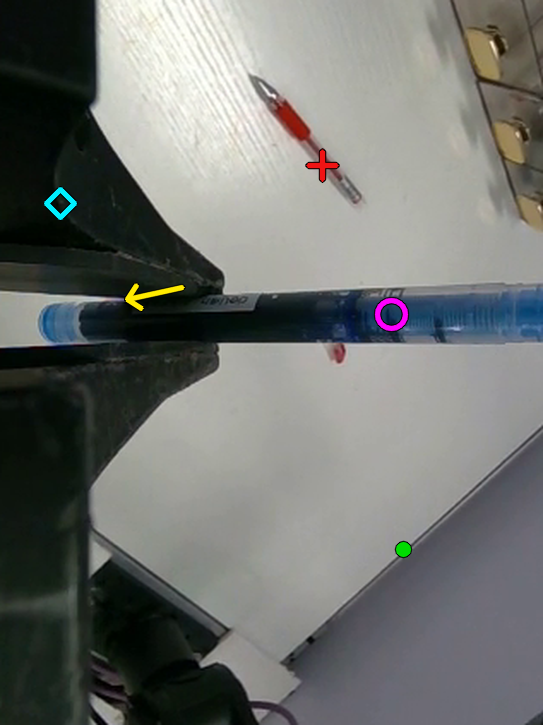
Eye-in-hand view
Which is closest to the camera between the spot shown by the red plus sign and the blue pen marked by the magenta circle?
The blue pen marked by the magenta circle
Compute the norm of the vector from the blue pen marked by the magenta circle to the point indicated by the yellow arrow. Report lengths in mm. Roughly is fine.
Approx. 54 mm
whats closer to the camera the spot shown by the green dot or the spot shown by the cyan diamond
The spot shown by the cyan diamond
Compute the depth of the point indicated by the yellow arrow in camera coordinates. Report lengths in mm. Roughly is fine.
Approx. 134 mm
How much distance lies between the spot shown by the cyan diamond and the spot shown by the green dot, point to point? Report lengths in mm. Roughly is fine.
Approx. 793 mm
